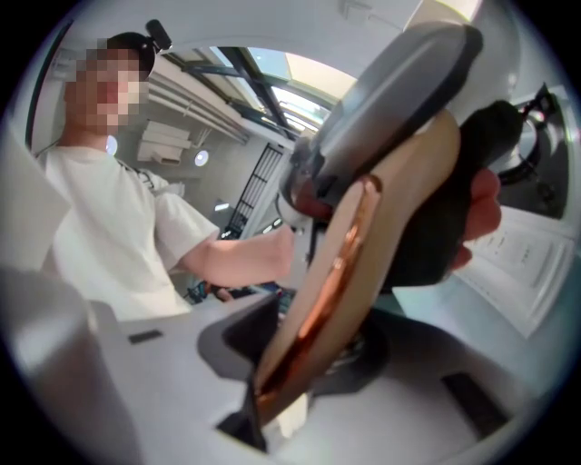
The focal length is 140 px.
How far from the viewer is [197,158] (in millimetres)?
4100

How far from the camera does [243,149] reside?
5641 mm

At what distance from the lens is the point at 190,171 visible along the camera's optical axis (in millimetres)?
5342

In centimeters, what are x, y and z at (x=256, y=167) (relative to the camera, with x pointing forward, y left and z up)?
(573.7, 157.4, 275.3)

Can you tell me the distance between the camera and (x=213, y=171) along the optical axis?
619.2 centimetres

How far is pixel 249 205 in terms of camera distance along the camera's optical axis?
6327 millimetres

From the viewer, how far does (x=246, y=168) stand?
230.22 inches

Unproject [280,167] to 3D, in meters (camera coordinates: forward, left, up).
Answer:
(5.289, 0.430, 2.501)

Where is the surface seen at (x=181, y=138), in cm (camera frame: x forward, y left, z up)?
(309.1, 343.6, 281.4)

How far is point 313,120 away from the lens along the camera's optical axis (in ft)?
6.296

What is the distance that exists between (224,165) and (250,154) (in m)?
1.478

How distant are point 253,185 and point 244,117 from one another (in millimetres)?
2856

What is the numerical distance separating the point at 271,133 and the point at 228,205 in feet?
13.571

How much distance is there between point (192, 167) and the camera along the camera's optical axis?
208.42 inches

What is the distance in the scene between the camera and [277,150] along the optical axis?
533.6cm
